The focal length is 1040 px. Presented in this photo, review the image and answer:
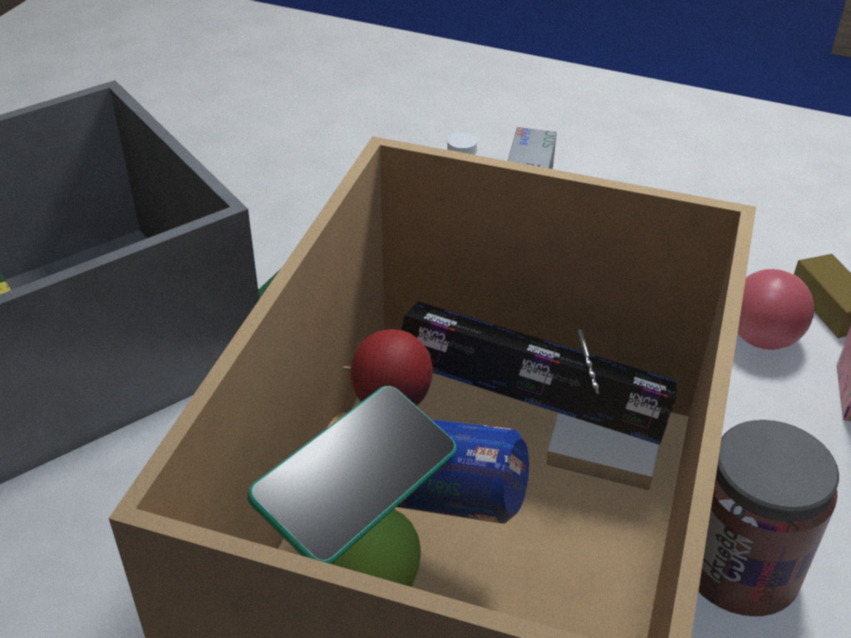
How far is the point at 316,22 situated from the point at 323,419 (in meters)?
0.811

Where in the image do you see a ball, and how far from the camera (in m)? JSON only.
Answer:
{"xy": [774, 309], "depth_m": 0.924}

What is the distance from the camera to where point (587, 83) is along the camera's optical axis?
135.0cm

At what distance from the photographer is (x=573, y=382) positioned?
806 mm

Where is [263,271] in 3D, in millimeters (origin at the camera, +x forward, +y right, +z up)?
(1054, -163, 48)

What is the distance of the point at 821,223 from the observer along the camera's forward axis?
1.124 meters

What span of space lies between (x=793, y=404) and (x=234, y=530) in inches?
19.96

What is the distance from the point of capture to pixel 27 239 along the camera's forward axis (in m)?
1.025

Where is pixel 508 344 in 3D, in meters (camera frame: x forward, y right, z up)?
(0.817, 0.065, -0.020)

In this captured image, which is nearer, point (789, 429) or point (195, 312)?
point (789, 429)

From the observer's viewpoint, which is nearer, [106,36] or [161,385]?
[161,385]

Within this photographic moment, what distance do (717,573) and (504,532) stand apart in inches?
6.38

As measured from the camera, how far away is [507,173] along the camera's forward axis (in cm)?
80.4

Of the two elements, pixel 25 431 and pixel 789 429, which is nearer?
pixel 789 429

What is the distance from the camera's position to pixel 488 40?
341.1cm

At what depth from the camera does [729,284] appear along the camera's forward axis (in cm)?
69.8

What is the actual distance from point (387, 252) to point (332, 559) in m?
0.341

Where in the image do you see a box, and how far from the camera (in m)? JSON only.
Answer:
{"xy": [543, 373], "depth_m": 0.810}

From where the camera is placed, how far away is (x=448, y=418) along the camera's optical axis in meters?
0.901
